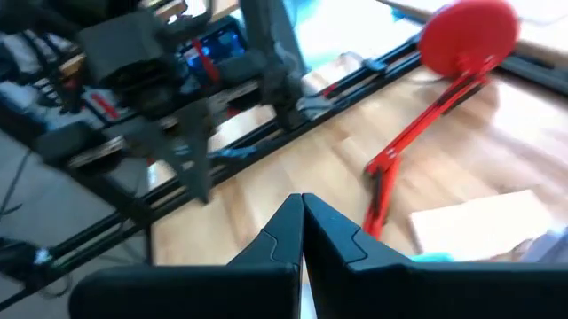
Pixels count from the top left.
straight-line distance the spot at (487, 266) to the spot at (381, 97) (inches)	24.1
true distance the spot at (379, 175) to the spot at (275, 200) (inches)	7.4
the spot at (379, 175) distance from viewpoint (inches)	17.7
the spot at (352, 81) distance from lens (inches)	25.3
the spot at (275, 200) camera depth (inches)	20.7
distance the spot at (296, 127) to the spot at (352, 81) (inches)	6.7
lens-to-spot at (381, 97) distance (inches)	23.8
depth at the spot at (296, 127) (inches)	23.8
